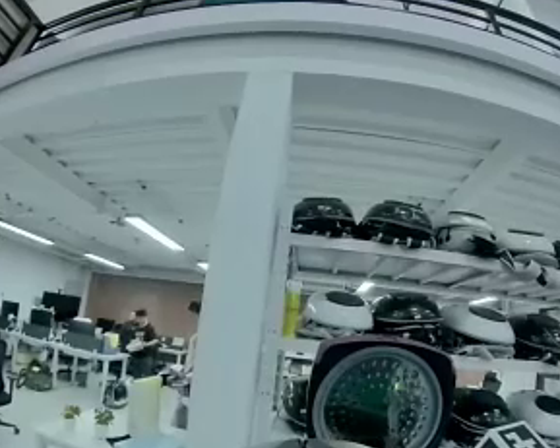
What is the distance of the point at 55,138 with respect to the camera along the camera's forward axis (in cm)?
245.4

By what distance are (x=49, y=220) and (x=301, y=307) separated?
5.363 m

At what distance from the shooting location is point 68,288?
546.0 cm

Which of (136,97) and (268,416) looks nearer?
(268,416)

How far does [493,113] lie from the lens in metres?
1.345

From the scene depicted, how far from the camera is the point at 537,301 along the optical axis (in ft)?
5.006

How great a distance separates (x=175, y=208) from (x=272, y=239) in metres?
3.004

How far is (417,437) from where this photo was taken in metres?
0.393

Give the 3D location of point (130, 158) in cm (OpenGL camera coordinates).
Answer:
(-142.1, 67.6, -275.5)

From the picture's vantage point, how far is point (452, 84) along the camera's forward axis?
4.312 feet

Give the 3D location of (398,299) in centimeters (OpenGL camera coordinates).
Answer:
(51.1, -31.1, -117.2)

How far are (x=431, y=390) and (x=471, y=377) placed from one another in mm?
5019

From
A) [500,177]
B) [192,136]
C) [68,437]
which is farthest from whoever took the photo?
[192,136]

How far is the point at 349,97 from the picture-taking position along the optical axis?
151.3cm

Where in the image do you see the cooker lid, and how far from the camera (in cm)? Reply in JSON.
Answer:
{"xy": [382, 396], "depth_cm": 42.1}

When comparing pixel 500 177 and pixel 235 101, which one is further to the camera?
pixel 500 177

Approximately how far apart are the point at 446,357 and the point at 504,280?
1.315 meters

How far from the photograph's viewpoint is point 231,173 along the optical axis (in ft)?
3.974
